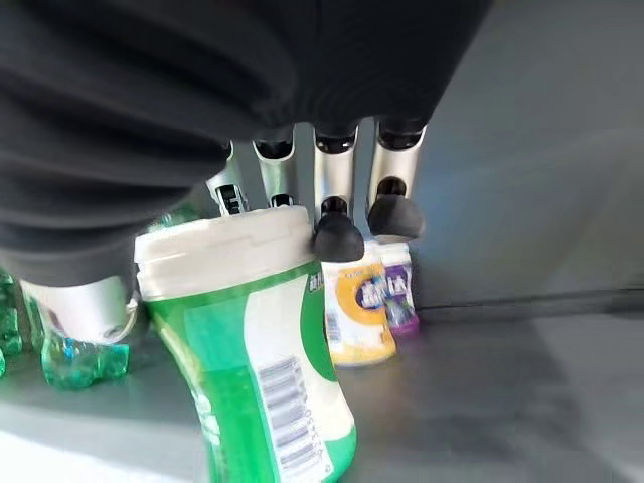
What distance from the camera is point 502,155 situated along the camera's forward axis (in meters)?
0.290

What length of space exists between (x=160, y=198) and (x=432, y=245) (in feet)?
0.983

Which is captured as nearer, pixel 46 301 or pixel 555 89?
pixel 46 301

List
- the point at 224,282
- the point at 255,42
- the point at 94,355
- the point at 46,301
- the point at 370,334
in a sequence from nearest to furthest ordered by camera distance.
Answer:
the point at 255,42 < the point at 46,301 < the point at 224,282 < the point at 370,334 < the point at 94,355

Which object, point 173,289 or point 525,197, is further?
point 525,197

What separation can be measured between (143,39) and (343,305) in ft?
0.695

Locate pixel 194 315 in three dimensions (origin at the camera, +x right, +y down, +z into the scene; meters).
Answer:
(-0.038, 0.020, 0.110)

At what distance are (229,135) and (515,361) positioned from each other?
0.205m

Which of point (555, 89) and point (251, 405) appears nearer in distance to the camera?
point (251, 405)

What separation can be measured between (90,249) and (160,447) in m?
0.123

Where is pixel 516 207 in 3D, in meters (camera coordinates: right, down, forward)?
(0.192, -0.046, 0.290)

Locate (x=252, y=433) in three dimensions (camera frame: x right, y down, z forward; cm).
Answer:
(-1.9, 6.2, 11.3)

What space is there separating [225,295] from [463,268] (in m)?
0.272

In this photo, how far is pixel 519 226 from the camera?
290 mm

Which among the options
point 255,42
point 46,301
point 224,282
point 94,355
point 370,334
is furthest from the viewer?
point 94,355

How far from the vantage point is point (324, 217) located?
12.7 centimetres

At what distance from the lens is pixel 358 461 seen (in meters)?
0.118

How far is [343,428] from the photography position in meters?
0.125

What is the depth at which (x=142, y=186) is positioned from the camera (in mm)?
64

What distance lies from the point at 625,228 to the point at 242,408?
328 millimetres

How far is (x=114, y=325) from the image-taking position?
101mm

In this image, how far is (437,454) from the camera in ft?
0.361

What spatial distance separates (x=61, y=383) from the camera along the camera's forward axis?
10.98 inches
